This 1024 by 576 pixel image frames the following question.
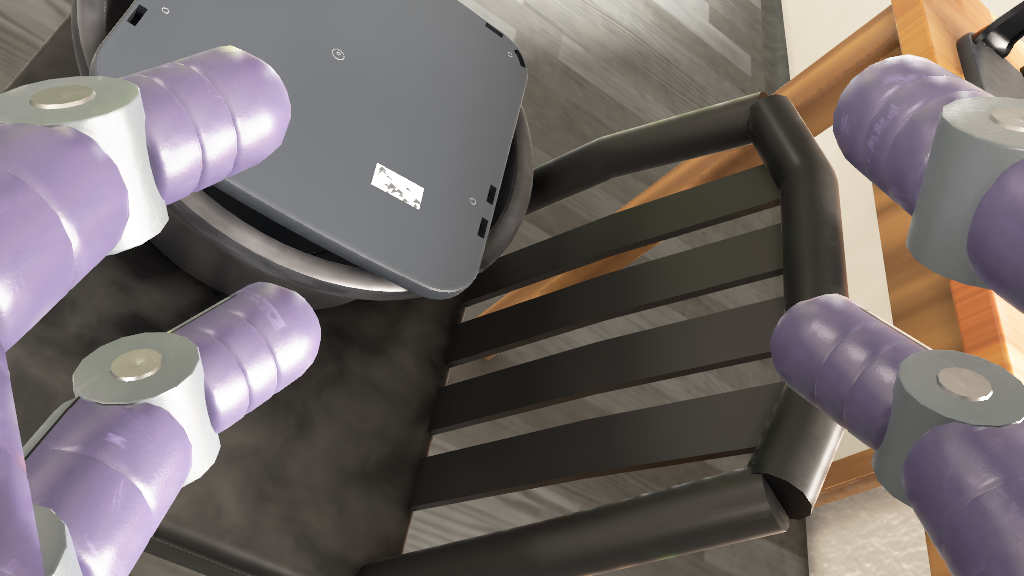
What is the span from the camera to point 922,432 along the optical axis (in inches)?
5.27

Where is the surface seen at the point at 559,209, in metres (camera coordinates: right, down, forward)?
(0.083, -0.136, 1.524)

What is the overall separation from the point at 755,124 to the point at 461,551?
1.107 feet

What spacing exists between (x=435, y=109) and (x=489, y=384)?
0.196 meters

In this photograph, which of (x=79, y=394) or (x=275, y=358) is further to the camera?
(x=275, y=358)

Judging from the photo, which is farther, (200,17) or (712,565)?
(712,565)

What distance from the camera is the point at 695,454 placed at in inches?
19.00

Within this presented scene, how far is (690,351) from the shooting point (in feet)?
1.741

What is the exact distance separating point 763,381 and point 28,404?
1385 mm

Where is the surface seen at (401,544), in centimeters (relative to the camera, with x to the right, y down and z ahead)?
(-7.4, 17.1, 58.6)

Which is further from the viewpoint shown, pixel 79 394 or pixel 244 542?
pixel 244 542

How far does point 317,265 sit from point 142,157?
38.1 centimetres

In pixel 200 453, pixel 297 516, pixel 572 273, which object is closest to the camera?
pixel 200 453

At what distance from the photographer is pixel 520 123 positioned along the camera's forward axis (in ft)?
2.176

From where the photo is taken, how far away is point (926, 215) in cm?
11.6

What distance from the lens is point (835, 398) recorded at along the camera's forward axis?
148 mm

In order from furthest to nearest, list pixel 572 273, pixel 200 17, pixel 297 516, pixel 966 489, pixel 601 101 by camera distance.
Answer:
pixel 601 101
pixel 572 273
pixel 297 516
pixel 200 17
pixel 966 489

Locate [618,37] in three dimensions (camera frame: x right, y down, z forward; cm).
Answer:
(23.1, -54.4, 190.6)

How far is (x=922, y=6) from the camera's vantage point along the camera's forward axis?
0.699 metres

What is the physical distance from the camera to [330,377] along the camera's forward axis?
610 millimetres

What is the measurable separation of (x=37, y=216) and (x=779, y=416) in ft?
1.313

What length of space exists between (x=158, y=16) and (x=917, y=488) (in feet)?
1.586

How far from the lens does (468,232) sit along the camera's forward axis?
563 millimetres
